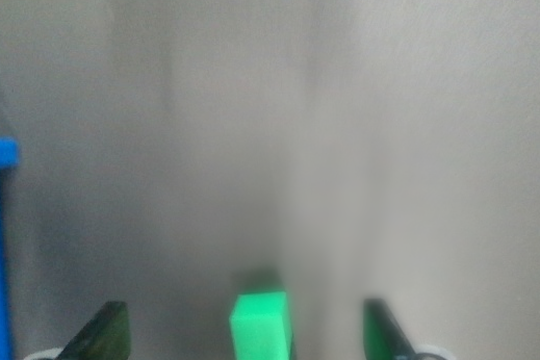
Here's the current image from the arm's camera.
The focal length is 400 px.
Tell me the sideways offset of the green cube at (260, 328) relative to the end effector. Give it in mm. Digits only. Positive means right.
+3
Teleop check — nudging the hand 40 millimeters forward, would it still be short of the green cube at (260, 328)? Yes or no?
Yes
